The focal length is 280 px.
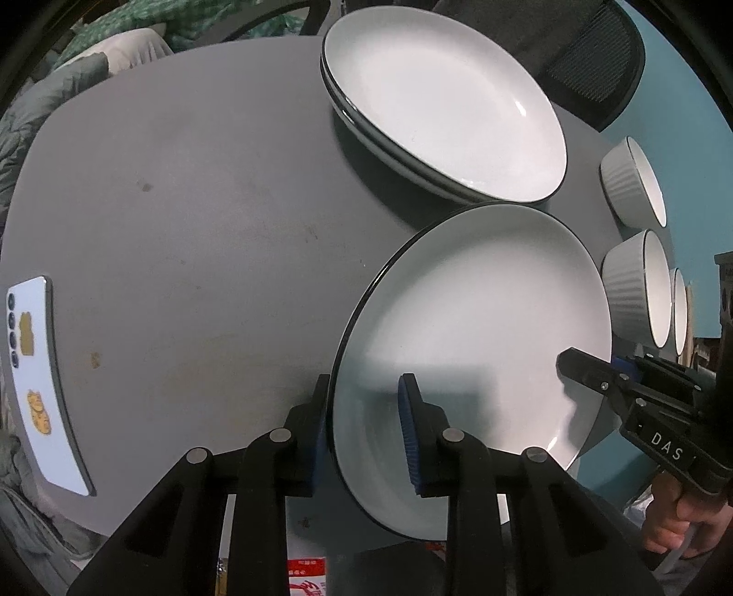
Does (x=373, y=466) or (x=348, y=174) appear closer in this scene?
(x=373, y=466)

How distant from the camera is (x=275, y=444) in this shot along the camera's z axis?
70mm

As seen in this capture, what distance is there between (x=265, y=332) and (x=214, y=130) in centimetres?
11.5

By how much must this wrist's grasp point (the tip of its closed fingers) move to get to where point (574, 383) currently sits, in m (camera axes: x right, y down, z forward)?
(0.130, 0.011, 0.001)

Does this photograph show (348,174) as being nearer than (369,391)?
No

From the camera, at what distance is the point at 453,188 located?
0.350 ft

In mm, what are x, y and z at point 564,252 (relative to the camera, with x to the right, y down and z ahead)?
(106, -30, 118)

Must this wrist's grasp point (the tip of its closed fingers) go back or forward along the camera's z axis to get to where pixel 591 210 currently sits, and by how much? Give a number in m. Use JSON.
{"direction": "forward", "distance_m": 0.049}

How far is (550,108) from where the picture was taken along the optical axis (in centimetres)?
12.9

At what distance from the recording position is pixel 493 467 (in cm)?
6.3

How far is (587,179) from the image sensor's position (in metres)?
0.182

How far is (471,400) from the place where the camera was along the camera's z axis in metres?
0.124

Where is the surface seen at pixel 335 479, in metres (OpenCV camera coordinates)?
(-0.014, 0.087, 0.124)

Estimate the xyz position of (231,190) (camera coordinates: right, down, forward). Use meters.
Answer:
(-0.065, -0.058, 0.117)

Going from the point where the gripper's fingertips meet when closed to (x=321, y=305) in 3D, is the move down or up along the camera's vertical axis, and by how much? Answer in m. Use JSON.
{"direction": "up", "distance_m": 0.036}

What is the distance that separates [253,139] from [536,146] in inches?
7.07

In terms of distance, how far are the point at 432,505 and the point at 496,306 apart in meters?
0.102

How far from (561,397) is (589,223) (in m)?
0.157

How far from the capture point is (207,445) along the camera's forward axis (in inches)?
4.35

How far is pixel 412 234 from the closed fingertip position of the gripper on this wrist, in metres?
0.077

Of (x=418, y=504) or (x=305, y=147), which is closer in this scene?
(x=418, y=504)

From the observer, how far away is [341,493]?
12.5cm

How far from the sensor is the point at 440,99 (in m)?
0.132

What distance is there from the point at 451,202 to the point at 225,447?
17.5 centimetres

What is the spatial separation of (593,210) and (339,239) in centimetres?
23.6
